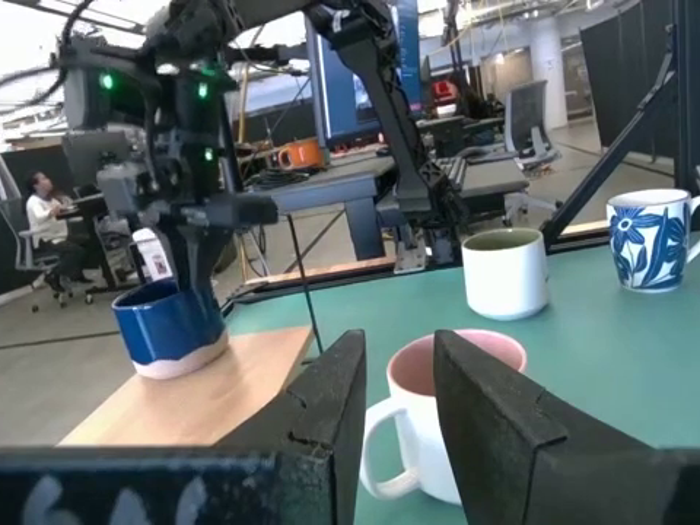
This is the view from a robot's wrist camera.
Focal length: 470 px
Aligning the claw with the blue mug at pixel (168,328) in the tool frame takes 0.207 m left and 0.171 m down.
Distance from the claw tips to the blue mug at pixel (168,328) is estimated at 0.433 m.
